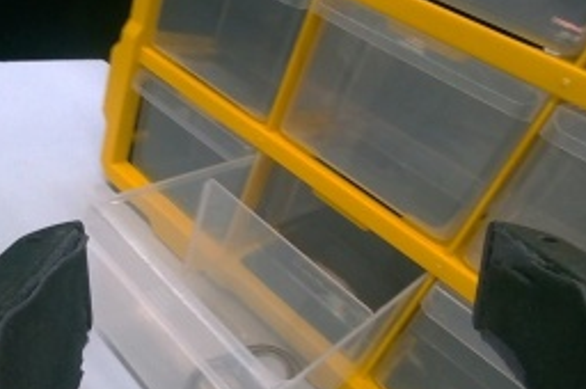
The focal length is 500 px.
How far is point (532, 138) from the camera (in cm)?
20.2
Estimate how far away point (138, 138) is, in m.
0.385
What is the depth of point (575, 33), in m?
0.189
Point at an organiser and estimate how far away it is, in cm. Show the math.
Position in the image: (408, 115)
Endpoints: (305, 72), (497, 168)
Apparent size = √((497 − 305)² + (168 − 72)²) = 215 px
Physical size ≈ 10.8 cm
Depth = focal length × physical size / apparent size = 500 × 10.8 / 215 = 25.1 cm
